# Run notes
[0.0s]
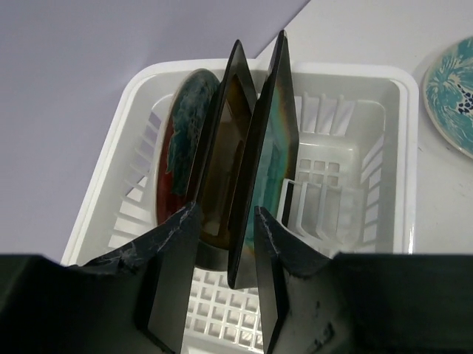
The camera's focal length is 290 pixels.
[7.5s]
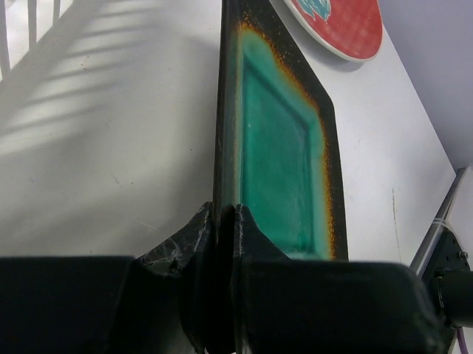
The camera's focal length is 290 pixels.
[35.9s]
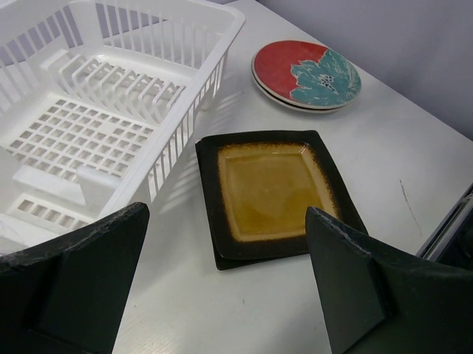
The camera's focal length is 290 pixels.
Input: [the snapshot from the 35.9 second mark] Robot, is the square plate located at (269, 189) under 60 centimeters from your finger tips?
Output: yep
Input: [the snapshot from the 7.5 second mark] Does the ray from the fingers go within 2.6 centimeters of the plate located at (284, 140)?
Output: nope
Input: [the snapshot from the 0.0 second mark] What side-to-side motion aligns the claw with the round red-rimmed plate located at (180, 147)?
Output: 4.2 centimeters to the left
